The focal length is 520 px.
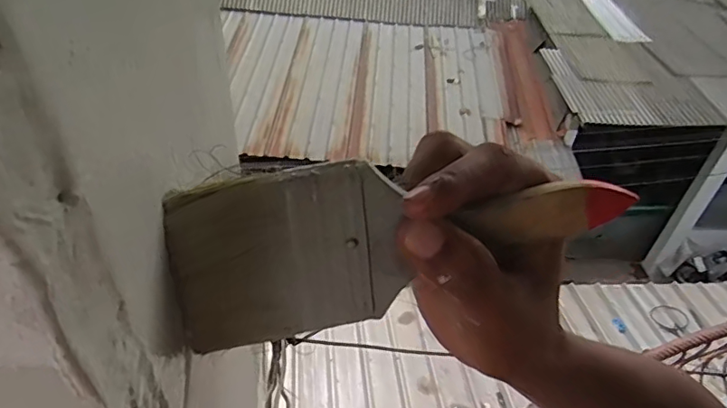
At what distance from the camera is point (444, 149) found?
21.0cm

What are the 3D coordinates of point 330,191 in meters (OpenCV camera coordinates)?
(-0.011, -0.004, 0.175)

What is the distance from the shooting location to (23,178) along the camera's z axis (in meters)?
0.08

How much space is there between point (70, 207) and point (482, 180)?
0.13 metres

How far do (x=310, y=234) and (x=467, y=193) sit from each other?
56mm

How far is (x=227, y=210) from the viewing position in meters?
0.17

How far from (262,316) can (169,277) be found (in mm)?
35

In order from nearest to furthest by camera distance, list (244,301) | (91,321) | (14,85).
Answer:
(14,85) < (91,321) < (244,301)

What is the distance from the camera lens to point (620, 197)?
20.8 cm

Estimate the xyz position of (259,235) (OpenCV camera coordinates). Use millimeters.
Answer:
(-34, 10, 172)

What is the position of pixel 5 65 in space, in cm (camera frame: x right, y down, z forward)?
(-5.3, -2.1, 7.8)

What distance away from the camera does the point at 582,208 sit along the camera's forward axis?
0.667 ft

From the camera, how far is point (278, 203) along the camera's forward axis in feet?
0.56

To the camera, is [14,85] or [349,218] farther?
[349,218]

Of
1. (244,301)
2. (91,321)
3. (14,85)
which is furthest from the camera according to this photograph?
(244,301)

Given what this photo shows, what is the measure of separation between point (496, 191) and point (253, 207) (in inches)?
3.40

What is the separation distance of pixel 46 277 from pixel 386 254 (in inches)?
4.45

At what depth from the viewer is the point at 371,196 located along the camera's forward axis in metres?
0.18

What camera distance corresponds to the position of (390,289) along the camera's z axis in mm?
190

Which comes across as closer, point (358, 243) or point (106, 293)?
point (106, 293)

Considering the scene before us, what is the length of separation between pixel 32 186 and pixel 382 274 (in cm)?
12.1

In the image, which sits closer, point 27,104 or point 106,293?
point 27,104

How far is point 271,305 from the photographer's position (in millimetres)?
180
